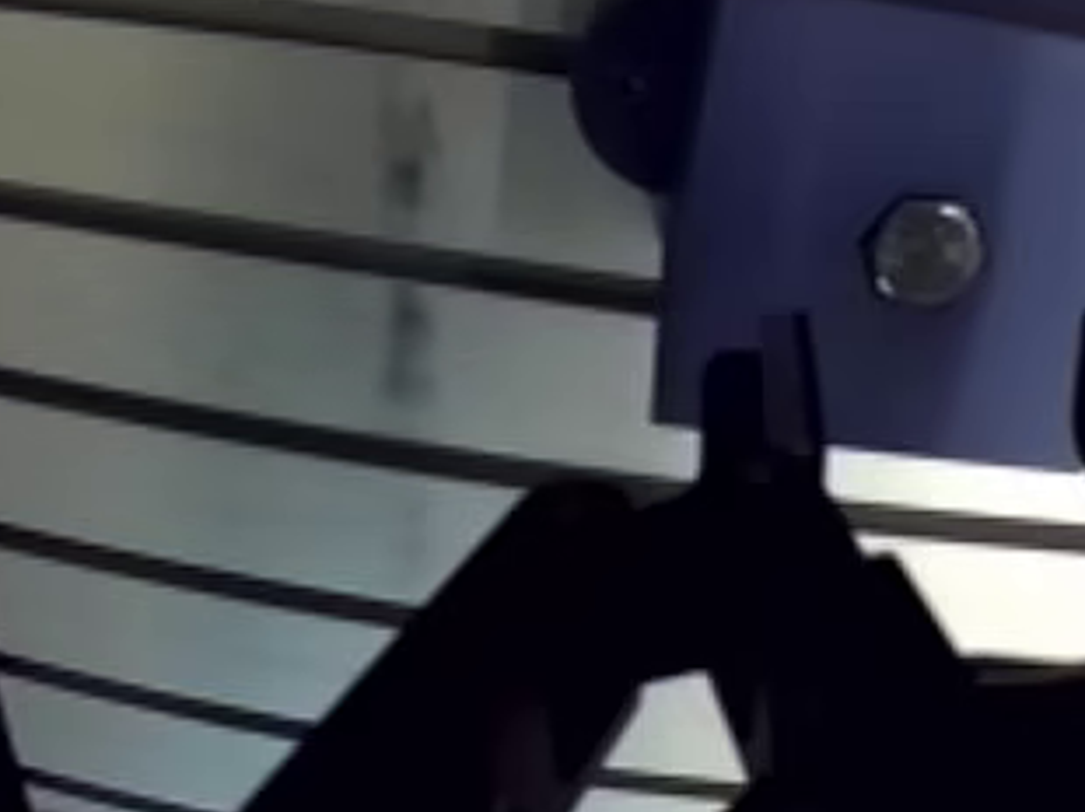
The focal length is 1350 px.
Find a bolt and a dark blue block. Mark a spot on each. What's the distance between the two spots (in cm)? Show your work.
Bolt: at (922, 236), depth ≈ 20.2 cm
Dark blue block: at (939, 68), depth ≈ 19.3 cm
Offset in the image plane ≈ 2.4 cm
Depth offset = 20.2 - 19.3 = 0.9 cm
Straight-line distance = sqrt(offset in the image plane^2 + depth offset^2) = sqrt(2.4^2 + 0.9^2) = 2.6 cm
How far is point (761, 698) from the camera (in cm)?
11.0
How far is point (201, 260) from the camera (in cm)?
28.3
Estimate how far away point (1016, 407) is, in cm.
21.6
